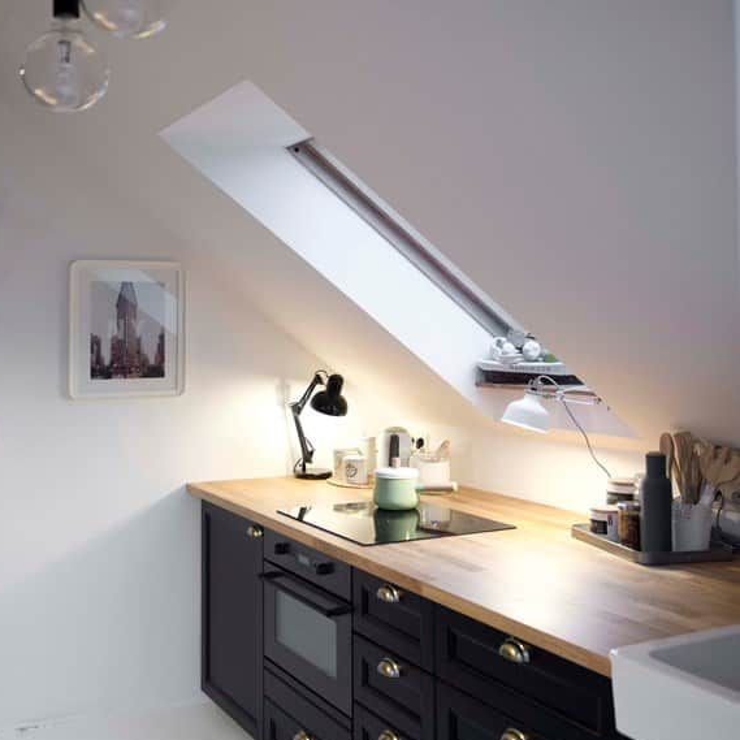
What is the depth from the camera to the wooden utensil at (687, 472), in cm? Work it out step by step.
Edge pixels: (684, 431), (692, 503)
Physical size across the line of sight ≈ 18.0 cm
Size in the image = √((692 − 684)² + (503 − 431)²) = 72 px
Focal length ≈ 1020 px
Depth = focal length × physical size / size in the image = 1020 × 18.0 / 72 = 255.0 cm
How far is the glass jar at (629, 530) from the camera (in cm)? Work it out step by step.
Edge pixels: (629, 502), (628, 548)
Physical size across the line of sight ≈ 11.4 cm
Size in the image = √((629 − 628)² + (548 − 502)²) = 46 px
Depth = focal length × physical size / size in the image = 1020 × 11.4 / 46 = 252.8 cm
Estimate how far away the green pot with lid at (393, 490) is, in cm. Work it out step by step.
Edge pixels: (372, 492), (418, 492)
Physical size across the line of sight ≈ 14.4 cm
Size in the image = 418 − 372 = 46 px
Depth = focal length × physical size / size in the image = 1020 × 14.4 / 46 = 319.3 cm
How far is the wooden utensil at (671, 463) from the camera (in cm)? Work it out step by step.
Edge pixels: (669, 431), (674, 493)
Physical size across the line of sight ≈ 15.7 cm
Size in the image = √((674 − 669)² + (493 − 431)²) = 62 px
Depth = focal length × physical size / size in the image = 1020 × 15.7 / 62 = 258.3 cm
